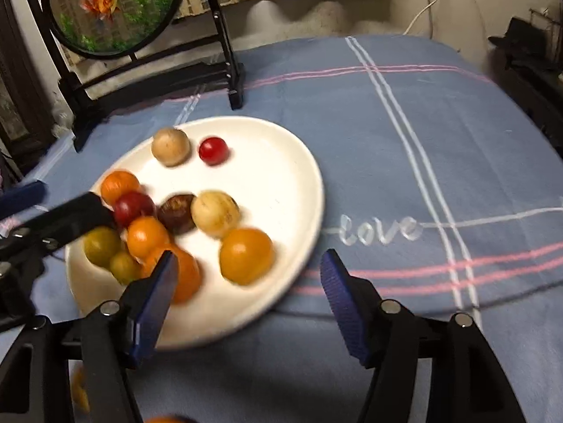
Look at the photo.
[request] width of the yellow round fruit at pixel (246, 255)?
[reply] 3.7 centimeters
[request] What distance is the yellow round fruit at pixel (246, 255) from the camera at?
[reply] 17.0 centimeters
